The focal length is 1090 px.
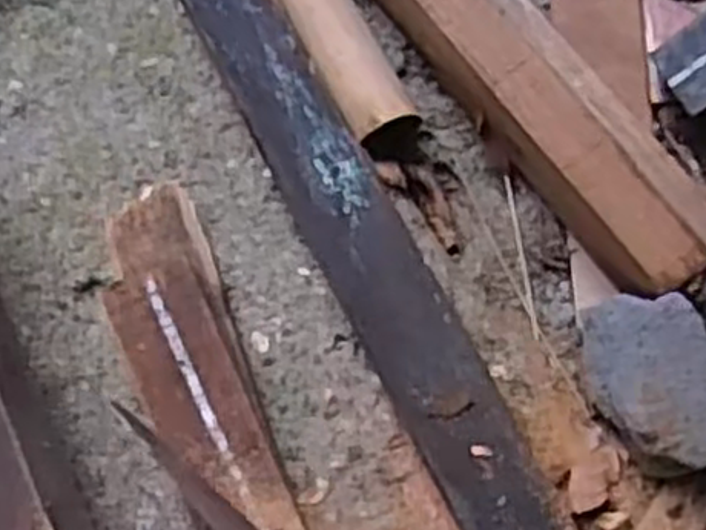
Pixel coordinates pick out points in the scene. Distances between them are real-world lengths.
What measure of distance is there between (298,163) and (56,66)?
0.677 ft

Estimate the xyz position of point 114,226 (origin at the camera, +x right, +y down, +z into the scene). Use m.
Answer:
(-0.155, -0.025, 0.707)

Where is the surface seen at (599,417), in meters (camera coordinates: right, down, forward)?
(0.159, 0.098, 0.706)

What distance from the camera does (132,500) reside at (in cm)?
70.4

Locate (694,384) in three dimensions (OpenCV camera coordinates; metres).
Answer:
(0.202, 0.071, 0.646)

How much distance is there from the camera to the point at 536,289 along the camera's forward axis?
74.1 centimetres

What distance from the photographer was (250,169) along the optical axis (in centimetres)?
75.6

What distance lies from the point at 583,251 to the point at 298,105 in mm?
212

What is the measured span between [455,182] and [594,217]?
122mm

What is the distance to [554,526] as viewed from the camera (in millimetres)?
641

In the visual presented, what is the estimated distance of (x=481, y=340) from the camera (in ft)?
2.358

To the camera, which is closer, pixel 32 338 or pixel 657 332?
pixel 657 332

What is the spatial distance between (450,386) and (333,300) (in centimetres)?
10.9

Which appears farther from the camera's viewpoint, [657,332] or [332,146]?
[332,146]

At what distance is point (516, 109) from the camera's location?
2.276ft

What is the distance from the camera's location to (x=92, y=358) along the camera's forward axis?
729 millimetres

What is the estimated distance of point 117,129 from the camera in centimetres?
76.9

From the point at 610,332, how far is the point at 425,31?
0.234 metres

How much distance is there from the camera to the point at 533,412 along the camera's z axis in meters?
0.704

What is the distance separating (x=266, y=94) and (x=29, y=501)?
0.312 metres
